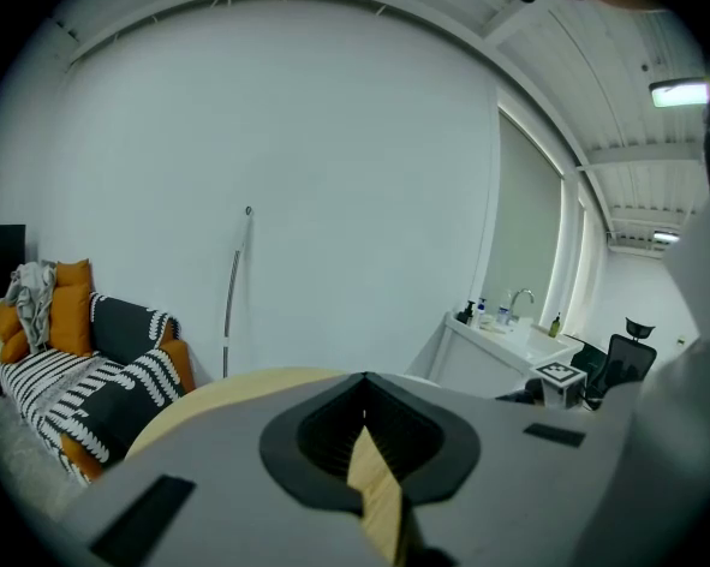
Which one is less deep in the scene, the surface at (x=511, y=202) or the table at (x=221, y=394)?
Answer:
It's the table at (x=221, y=394).
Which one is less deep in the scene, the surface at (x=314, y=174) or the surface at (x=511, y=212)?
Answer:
It's the surface at (x=314, y=174).
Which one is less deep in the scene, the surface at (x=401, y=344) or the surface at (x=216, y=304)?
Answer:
It's the surface at (x=216, y=304).
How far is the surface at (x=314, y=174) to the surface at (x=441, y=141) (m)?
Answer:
roughly 0.656 m
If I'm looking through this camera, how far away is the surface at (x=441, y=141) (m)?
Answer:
The camera is 0.714 m from the surface at (x=441, y=141).
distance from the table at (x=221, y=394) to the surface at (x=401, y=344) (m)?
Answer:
Somewhere around 0.785 m.
